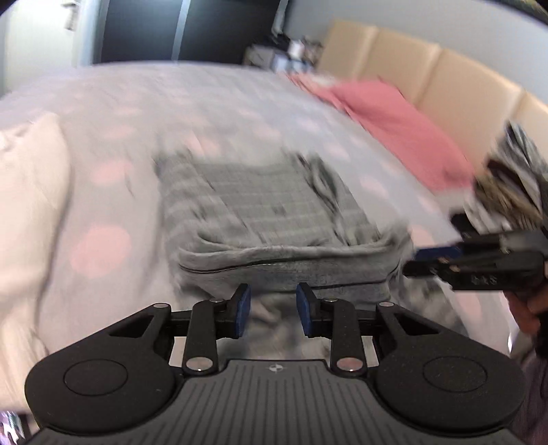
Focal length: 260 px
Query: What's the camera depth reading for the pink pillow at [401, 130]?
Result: 31.3 inches
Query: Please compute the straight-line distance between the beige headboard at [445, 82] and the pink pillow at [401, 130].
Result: 17.9 inches
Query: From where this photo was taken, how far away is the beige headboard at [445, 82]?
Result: 33.0 inches
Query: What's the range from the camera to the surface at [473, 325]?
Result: 11.1 inches
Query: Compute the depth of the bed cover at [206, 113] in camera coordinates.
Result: 22.5 inches
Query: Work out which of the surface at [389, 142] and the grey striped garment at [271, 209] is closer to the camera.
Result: the grey striped garment at [271, 209]
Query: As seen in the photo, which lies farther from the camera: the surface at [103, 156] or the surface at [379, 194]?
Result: the surface at [379, 194]
